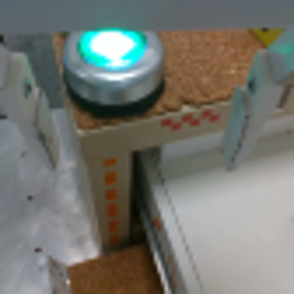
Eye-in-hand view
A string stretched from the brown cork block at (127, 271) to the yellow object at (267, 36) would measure 28.5 cm.
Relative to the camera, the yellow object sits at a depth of 29.9 cm.
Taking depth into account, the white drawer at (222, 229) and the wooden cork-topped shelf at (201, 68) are 14.6 cm apart.
